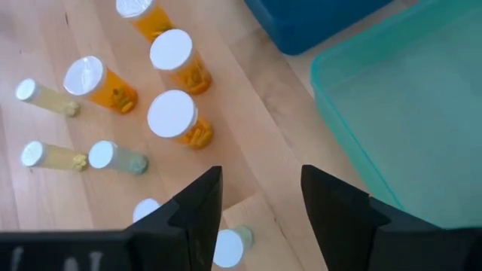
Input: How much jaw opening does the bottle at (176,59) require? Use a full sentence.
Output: The bottle at (176,59) measures 0.038 meters across.
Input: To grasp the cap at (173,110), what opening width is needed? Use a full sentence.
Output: The cap at (173,110) measures 0.042 meters across.
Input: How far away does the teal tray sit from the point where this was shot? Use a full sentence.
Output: In this image, the depth of the teal tray is roughly 0.237 meters.
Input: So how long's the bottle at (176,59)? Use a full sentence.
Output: Tip to tip, the bottle at (176,59) measures about 0.070 meters.
